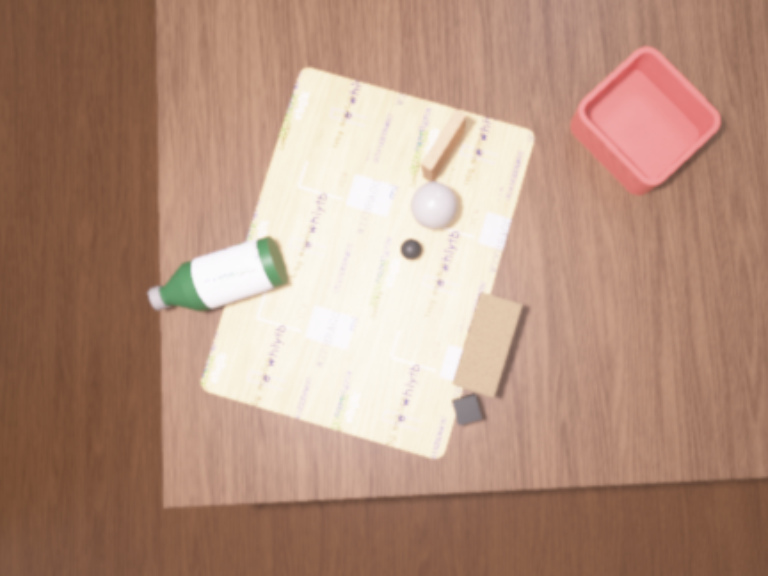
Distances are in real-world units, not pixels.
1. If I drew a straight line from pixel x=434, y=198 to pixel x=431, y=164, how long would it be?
4 centimetres
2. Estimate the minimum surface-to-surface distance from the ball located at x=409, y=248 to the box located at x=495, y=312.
9 centimetres
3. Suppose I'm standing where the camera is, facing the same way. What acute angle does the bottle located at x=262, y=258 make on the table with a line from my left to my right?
18 degrees
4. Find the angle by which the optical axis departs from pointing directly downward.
8 degrees
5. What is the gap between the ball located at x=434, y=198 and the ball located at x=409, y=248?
2 centimetres
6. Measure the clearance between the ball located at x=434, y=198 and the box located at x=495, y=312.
10 centimetres
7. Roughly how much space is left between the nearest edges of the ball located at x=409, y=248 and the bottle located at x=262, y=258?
15 centimetres
